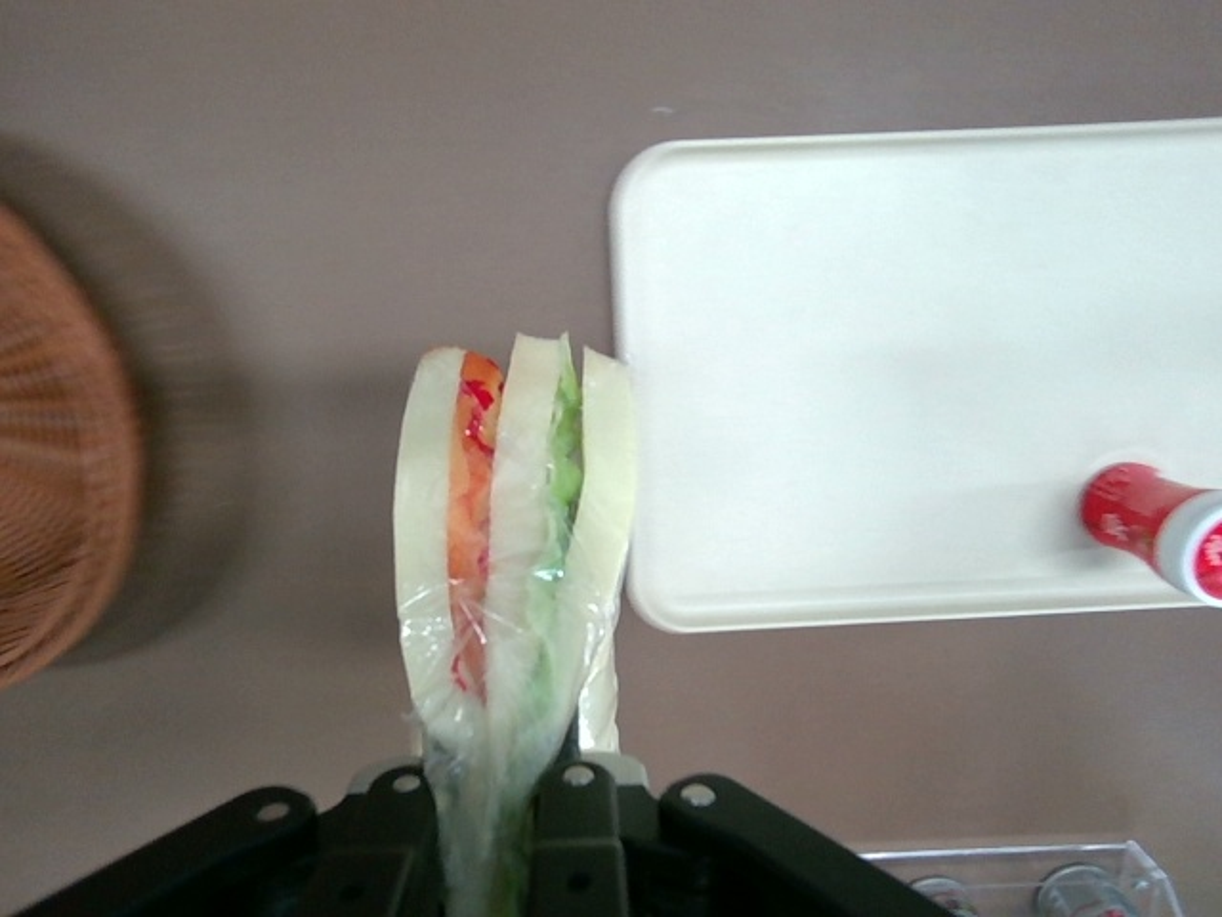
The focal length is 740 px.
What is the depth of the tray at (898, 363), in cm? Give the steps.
Physical size: about 27.2 cm
Edge pixels: (913, 134), (934, 618)
Size in the image = sqrt((934 - 913)^2 + (618 - 134)^2) = 484 px
Distance from the camera = focal length * physical size / size in the image = 740 * 27.2 / 484 = 41.6 cm
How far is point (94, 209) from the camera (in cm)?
38.1
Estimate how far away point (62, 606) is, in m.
0.399
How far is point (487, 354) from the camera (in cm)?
40.4
